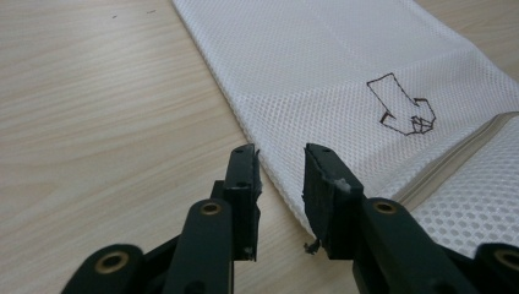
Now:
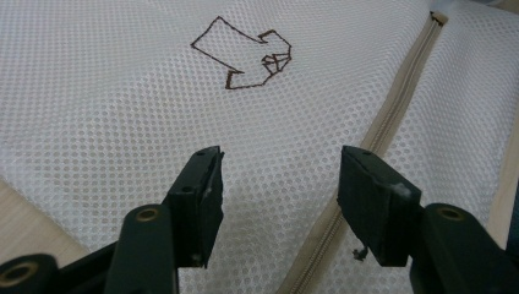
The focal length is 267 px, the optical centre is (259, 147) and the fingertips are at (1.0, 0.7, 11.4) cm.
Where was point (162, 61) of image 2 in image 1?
[344, 84]
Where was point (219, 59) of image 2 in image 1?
[382, 101]
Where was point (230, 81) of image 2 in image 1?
[384, 119]
